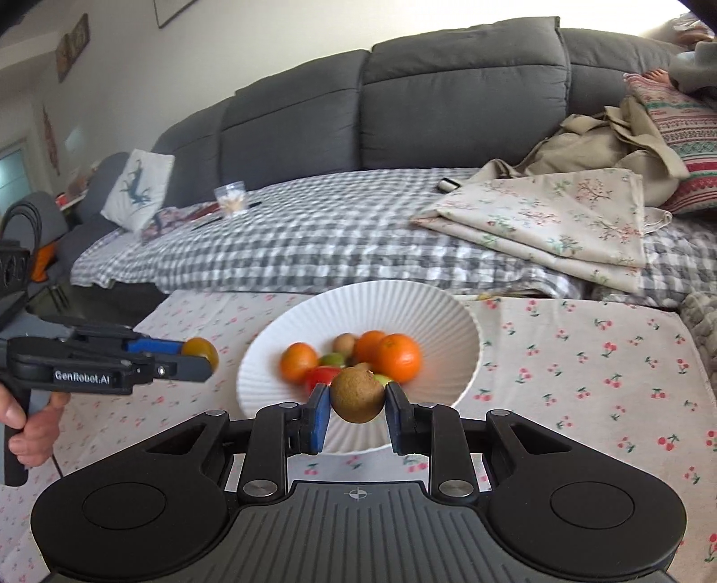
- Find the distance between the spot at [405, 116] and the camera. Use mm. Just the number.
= 761
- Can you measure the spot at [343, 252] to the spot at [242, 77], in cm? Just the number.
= 122.0
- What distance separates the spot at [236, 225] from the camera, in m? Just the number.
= 0.613
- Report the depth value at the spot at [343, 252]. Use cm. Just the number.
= 44.8
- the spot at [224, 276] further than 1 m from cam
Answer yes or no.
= no
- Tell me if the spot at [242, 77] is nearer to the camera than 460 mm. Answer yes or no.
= no
